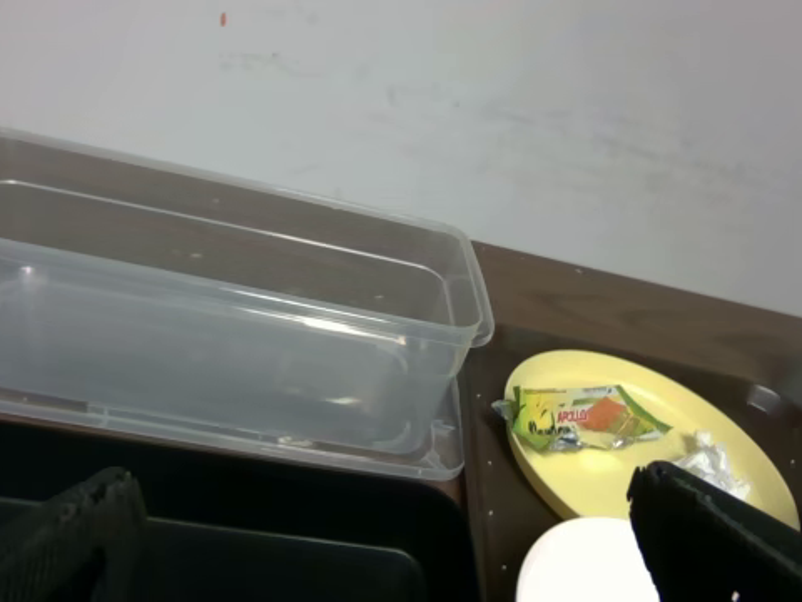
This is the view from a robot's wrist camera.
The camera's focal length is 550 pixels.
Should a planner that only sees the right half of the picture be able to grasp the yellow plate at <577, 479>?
Yes.
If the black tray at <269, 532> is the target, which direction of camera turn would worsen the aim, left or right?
Right.
